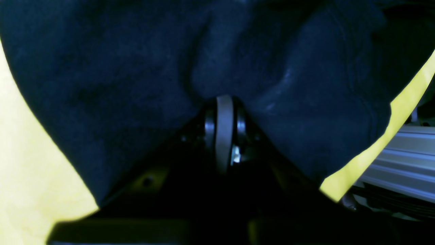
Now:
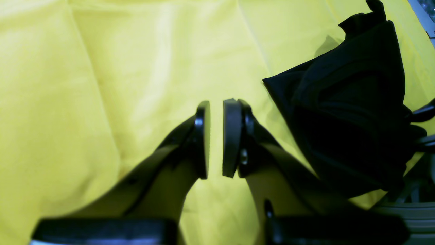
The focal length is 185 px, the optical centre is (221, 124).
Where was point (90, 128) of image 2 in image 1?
out of view
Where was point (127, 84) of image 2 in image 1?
out of view
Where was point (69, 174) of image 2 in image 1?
out of view
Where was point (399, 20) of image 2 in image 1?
out of view
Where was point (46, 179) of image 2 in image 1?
out of view
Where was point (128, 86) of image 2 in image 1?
out of view
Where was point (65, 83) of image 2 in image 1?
out of view
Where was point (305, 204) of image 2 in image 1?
on the gripper
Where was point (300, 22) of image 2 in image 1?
out of view
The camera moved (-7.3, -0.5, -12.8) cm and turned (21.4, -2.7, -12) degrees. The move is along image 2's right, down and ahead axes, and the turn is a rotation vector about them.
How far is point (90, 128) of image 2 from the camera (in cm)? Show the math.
Same point in image 1: out of view, so can't triangulate
Depth ≈ 19.1 cm
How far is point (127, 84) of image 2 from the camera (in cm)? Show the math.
Same point in image 1: out of view, so can't triangulate
Depth ≈ 21.4 cm
